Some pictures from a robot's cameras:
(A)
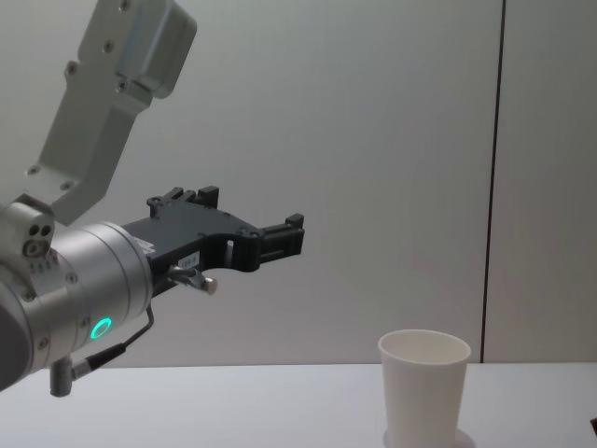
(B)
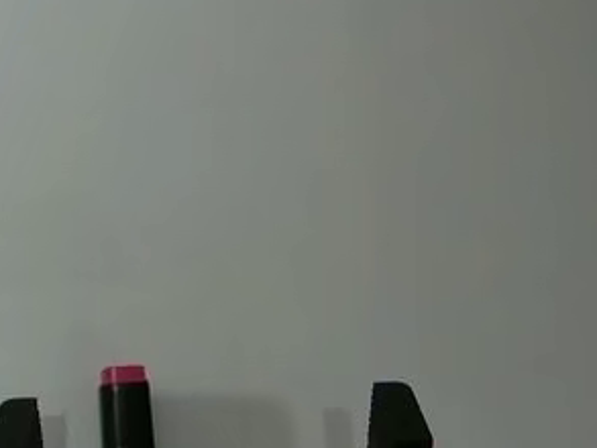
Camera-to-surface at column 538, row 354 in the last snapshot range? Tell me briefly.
Somewhere near 29.3 cm.
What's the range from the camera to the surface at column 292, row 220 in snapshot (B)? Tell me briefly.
Roughly 27.6 cm.
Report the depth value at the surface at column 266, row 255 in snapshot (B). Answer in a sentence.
The surface at column 266, row 255 in snapshot (B) sits about 26.8 cm away.
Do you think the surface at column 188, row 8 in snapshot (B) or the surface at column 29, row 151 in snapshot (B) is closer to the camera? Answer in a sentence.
That's the surface at column 29, row 151 in snapshot (B).
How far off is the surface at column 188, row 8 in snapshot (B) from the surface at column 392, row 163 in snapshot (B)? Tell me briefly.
Around 9.5 cm, point to point.
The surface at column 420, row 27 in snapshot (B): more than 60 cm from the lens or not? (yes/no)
No
